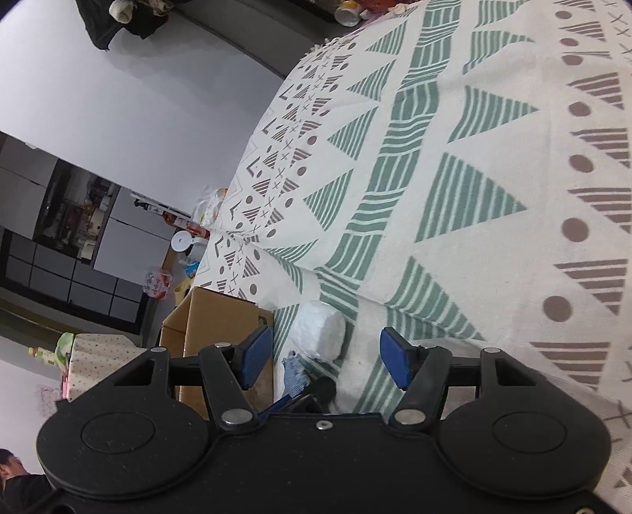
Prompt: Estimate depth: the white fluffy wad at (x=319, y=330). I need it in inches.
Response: It's roughly 8.3 inches from the lens.

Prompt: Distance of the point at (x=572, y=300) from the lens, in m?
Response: Its depth is about 0.116 metres.

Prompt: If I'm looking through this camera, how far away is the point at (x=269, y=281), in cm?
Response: I'd estimate 34.9 centimetres.

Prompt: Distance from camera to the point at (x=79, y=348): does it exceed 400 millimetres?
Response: Yes.

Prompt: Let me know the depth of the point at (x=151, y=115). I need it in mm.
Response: I'd estimate 1110 millimetres.

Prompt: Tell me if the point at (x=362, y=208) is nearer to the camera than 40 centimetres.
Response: Yes.

